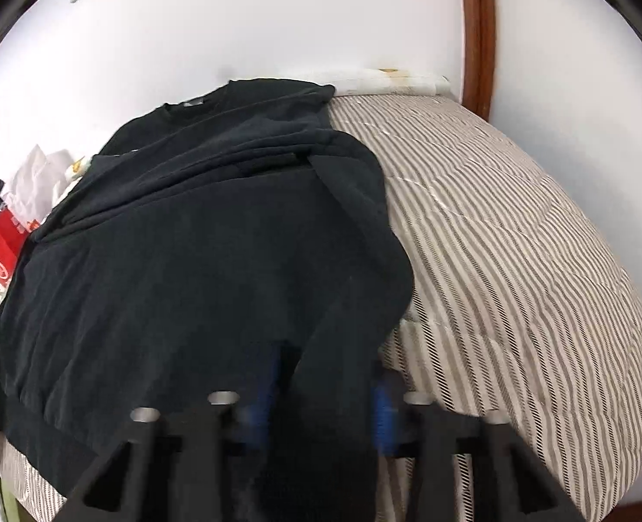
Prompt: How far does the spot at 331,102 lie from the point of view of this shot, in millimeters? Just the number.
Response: 411

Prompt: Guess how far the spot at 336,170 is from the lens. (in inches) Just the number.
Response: 8.5

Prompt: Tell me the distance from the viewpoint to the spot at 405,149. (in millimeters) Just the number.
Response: 276

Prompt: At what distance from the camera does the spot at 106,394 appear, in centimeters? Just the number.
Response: 11.0

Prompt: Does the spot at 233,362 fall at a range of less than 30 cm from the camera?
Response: yep

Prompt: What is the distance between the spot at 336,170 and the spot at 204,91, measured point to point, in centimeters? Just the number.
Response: 43.7

